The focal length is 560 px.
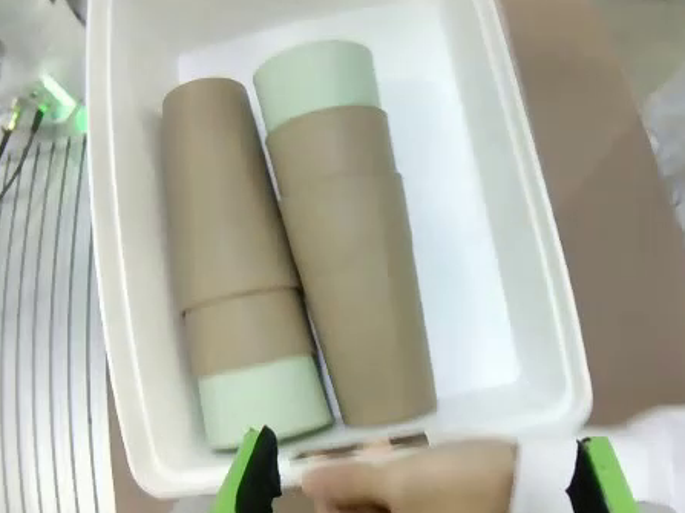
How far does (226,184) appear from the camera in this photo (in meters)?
0.322

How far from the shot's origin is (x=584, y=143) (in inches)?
21.87

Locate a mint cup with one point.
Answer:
[316,80]

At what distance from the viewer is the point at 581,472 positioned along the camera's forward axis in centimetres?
11.0

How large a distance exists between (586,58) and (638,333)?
0.338 meters

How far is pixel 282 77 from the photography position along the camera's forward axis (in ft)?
1.031

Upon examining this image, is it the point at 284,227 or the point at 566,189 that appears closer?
the point at 284,227

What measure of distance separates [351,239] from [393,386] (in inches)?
3.31

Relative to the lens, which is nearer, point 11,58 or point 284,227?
point 284,227

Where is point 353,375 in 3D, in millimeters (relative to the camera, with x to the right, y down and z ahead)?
(5, 66, 300)

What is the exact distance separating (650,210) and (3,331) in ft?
2.794

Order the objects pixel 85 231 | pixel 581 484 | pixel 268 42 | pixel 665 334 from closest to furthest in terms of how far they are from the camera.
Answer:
pixel 581 484
pixel 268 42
pixel 665 334
pixel 85 231

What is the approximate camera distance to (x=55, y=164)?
76.9cm

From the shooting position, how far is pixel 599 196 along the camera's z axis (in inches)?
21.02

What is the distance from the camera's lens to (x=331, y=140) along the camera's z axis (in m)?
0.306

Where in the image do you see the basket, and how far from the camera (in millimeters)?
(112, 190), 309 millimeters

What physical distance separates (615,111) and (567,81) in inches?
2.59

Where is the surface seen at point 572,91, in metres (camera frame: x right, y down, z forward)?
(0.263, -0.194, 0.579)

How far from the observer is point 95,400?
2.110 feet
